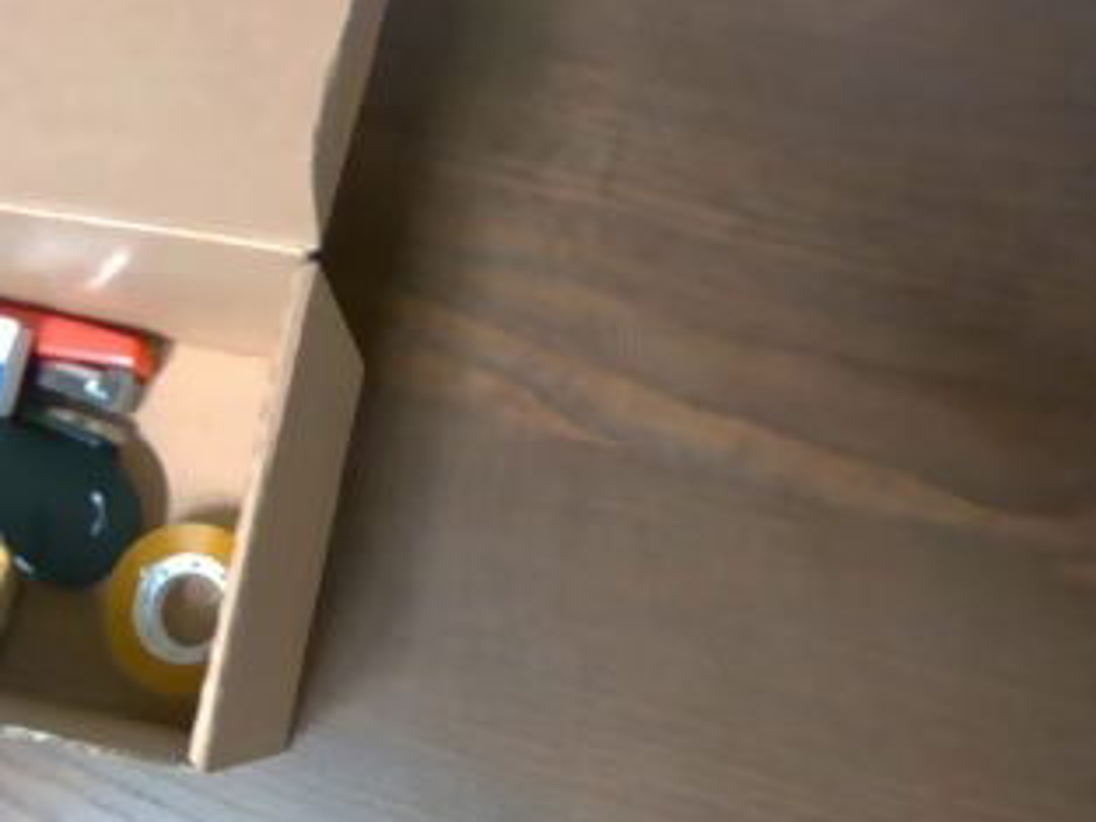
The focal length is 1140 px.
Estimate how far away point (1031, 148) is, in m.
0.369
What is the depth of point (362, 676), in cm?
37.5
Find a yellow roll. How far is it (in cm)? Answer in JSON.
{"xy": [187, 550], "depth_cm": 36.7}
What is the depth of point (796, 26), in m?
0.384
